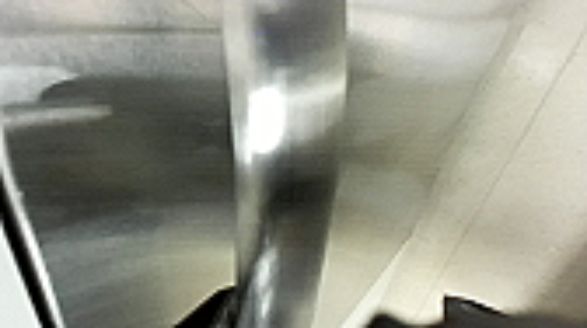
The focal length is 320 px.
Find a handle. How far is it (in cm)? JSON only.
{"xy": [284, 151], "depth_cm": 10.2}
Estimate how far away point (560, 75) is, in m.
0.60
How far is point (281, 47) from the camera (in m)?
0.09
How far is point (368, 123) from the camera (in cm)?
25.6
